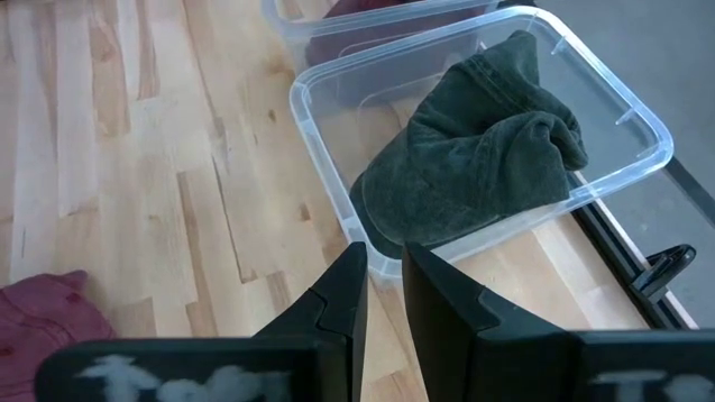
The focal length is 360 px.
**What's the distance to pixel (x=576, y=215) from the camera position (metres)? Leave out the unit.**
0.406

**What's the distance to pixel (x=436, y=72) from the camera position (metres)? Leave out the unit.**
0.340

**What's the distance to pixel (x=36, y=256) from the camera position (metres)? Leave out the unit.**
0.381

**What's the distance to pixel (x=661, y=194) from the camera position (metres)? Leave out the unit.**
1.416

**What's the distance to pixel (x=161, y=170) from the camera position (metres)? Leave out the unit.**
0.430

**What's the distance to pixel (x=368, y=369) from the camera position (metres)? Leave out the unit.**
0.339

